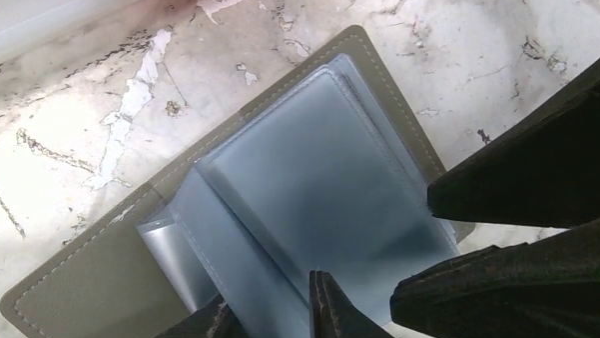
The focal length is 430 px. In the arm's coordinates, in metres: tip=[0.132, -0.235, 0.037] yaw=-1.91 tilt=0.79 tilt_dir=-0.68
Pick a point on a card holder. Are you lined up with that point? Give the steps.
Card holder: at (77, 301)
Spot straight below the gripper: (282, 279)
Error right in the image ≈ -0.069 m
Error up in the image ≈ -0.009 m
Image right, in the arm's axes = (cos(yaw), sin(yaw)) = (cos(-1.91), sin(-1.91)) = (-0.333, -0.943)
Image up, in the arm's axes = (-sin(yaw), cos(yaw)) = (0.943, -0.333)
Move = error right · image right + error up · image up = -0.069 · (-0.333, -0.943) + (-0.009) · (0.943, -0.333) = (0.014, 0.068) m
New position = tip + move = (0.132, -0.235) + (0.014, 0.068) = (0.146, -0.167) m
Distance to move = √(0.014² + 0.068²) = 0.069 m
Lined up (within 0.02 m)? 0.069 ≥ 0.02, so no
